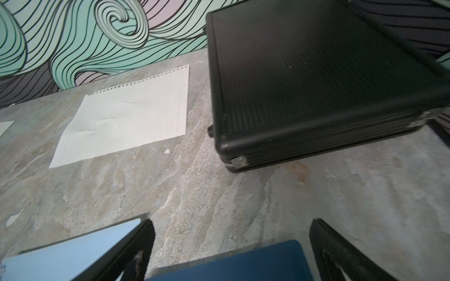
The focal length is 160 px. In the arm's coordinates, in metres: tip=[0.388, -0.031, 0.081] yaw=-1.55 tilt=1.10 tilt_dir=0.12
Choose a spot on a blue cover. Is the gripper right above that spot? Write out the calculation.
Blue cover: pixel (277, 261)
Spot straight below the gripper: (242, 242)
Offset right in the image ≈ 0.031 m
Offset up in the image ≈ -0.015 m
Image right, in the arm's axes = (cos(yaw), sin(yaw)) = (cos(-1.55), sin(-1.55)) = (0.021, -1.000)
Image up, in the arm's axes = (-sin(yaw), cos(yaw)) = (1.000, 0.021)
Move = offset right × image right + offset up × image up = 0.031 × (0.021, -1.000) + (-0.015) × (1.000, 0.021) = (-0.014, -0.031) m
Goal = tip + move = (0.388, -0.031) + (-0.014, -0.031) = (0.374, -0.062) m
Distance to move = √((-0.014)² + (-0.031)²) = 0.034 m
Lined up (within 0.02 m)? 0.034 ≥ 0.02, so no
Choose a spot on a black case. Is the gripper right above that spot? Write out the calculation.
Black case: pixel (319, 84)
Spot straight below the gripper: (242, 242)
Offset right in the image ≈ 0.089 m
Offset up in the image ≈ 0.115 m
Image right, in the arm's axes = (cos(yaw), sin(yaw)) = (cos(-1.55), sin(-1.55)) = (0.021, -1.000)
Image up, in the arm's axes = (-sin(yaw), cos(yaw)) = (1.000, 0.021)
Move = offset right × image right + offset up × image up = 0.089 × (0.021, -1.000) + 0.115 × (1.000, 0.021) = (0.117, -0.087) m
Goal = tip + move = (0.388, -0.031) + (0.117, -0.087) = (0.505, -0.118) m
Distance to move = √(0.117² + (-0.087)²) = 0.146 m
Lined up (within 0.02 m)? 0.146 ≥ 0.02, so no
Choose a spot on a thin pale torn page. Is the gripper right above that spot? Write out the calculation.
Thin pale torn page: pixel (133, 114)
Spot straight below the gripper: (242, 242)
Offset right in the image ≈ -0.193 m
Offset up in the image ≈ 0.192 m
Image right, in the arm's axes = (cos(yaw), sin(yaw)) = (cos(-1.55), sin(-1.55)) = (0.021, -1.000)
Image up, in the arm's axes = (-sin(yaw), cos(yaw)) = (1.000, 0.021)
Move = offset right × image right + offset up × image up = -0.193 × (0.021, -1.000) + 0.192 × (1.000, 0.021) = (0.188, 0.197) m
Goal = tip + move = (0.388, -0.031) + (0.188, 0.197) = (0.576, 0.166) m
Distance to move = √(0.188² + 0.197²) = 0.272 m
Lined up (within 0.02 m)? 0.272 ≥ 0.02, so no
